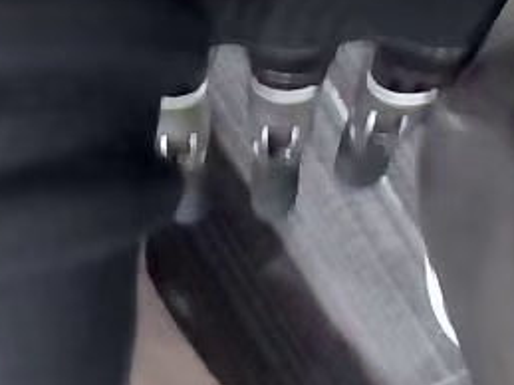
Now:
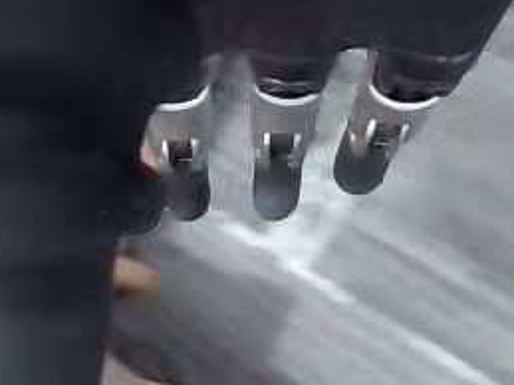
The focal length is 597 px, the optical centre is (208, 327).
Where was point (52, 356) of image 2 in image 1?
on the gripper
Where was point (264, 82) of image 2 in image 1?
on the gripper
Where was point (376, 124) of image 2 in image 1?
on the gripper
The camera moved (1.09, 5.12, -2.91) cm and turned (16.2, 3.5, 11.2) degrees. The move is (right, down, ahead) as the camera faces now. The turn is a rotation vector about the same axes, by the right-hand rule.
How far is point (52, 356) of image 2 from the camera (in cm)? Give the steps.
In image 1: it moves with the camera, so can't triangulate
Estimated depth ≈ 6.4 cm
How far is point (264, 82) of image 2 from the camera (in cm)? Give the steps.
In image 1: it moves with the camera, so can't triangulate
Estimated depth ≈ 15.0 cm
